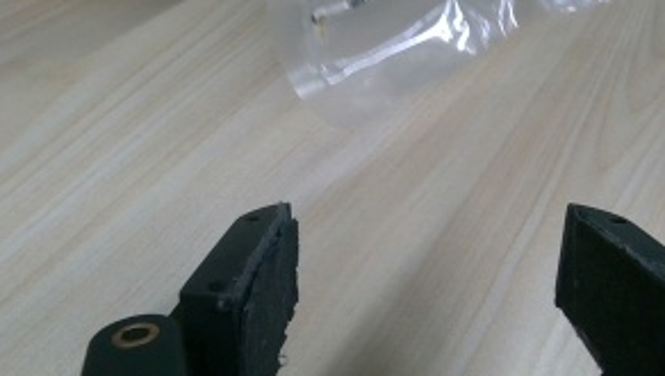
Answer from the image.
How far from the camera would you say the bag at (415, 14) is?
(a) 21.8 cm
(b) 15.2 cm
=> (a) 21.8 cm
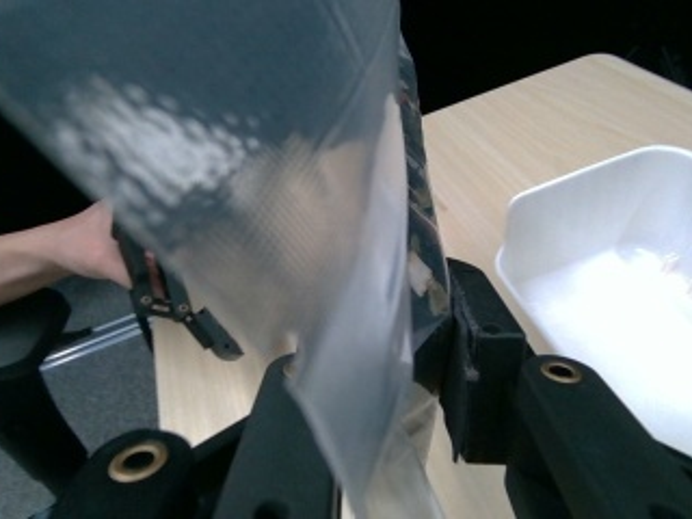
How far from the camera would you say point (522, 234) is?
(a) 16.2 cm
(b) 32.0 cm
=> (b) 32.0 cm
